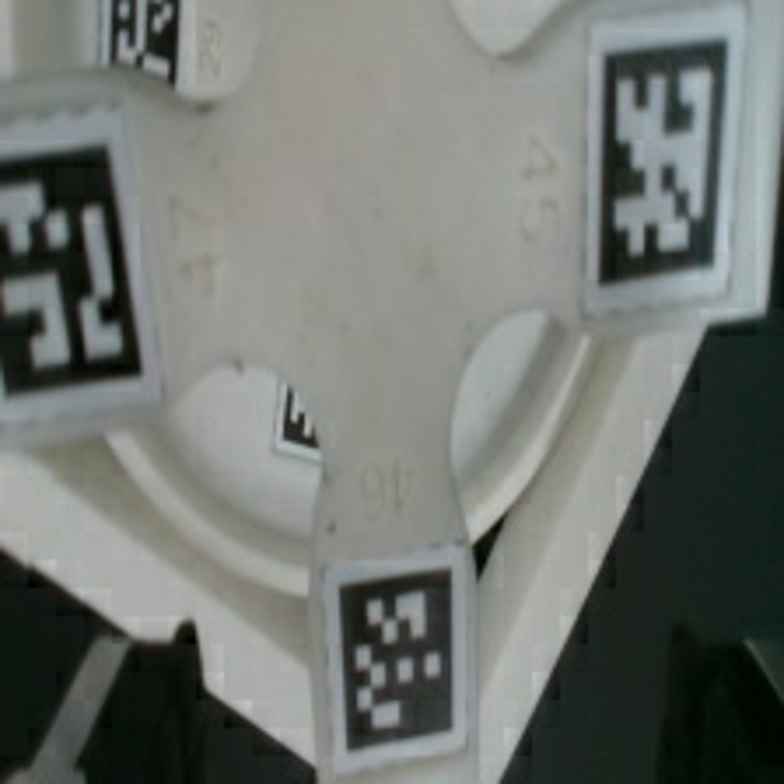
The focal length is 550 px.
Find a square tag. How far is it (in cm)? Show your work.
Pixel: (663, 92)
Edges: (588, 158), (735, 160)
Size in the image = sqrt((735 - 588)^2 + (160 - 158)^2) = 147 px
True size ≈ 2.4 cm
Depth = focal length * true size / size in the image = 550 * 2.4 / 147 = 9.0 cm
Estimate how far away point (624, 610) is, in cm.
24.5
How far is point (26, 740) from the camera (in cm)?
22.3
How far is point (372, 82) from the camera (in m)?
0.076
